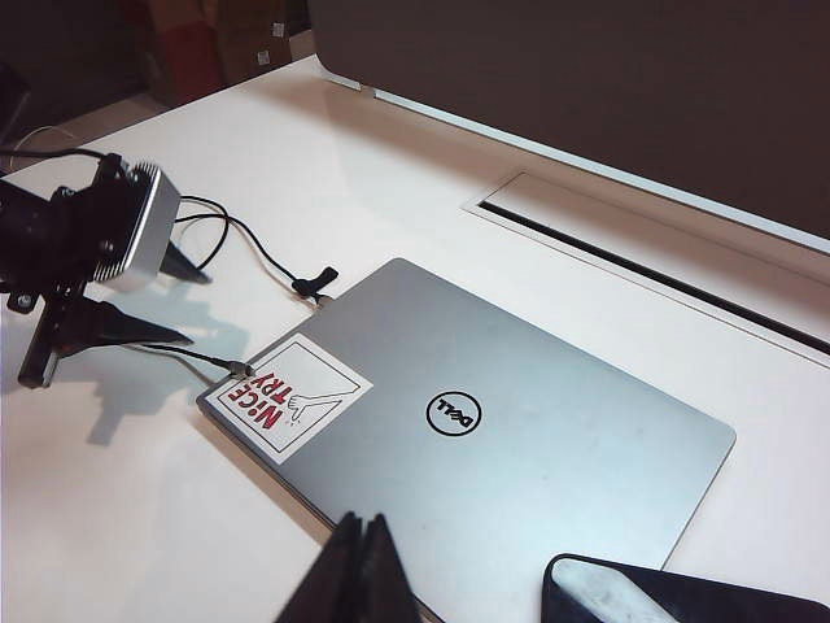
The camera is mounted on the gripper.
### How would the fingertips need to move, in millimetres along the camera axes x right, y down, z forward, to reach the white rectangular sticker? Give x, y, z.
(-84, 23, 355)

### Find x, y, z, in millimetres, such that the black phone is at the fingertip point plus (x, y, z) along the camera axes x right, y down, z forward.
(99, 119, 235)

